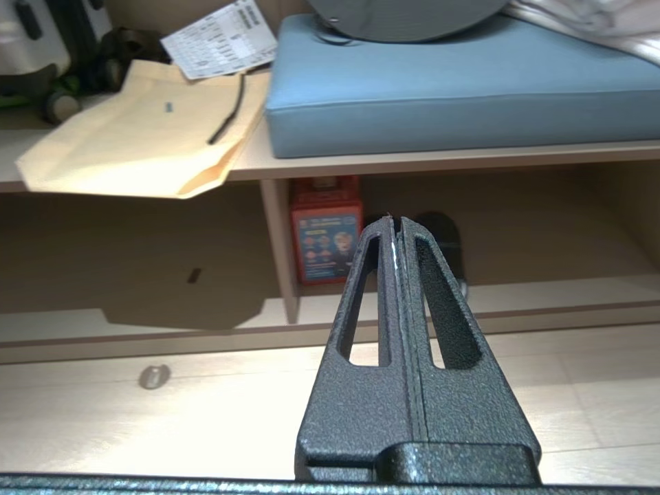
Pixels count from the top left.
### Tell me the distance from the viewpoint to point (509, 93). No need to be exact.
62 centimetres

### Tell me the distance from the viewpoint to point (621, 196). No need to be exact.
104 centimetres

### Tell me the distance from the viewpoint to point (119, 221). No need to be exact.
116 centimetres

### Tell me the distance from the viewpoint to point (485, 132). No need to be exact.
64 centimetres

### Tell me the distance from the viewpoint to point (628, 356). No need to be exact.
86 centimetres

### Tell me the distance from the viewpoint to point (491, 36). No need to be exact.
74 centimetres

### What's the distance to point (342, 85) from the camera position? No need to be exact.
64 centimetres

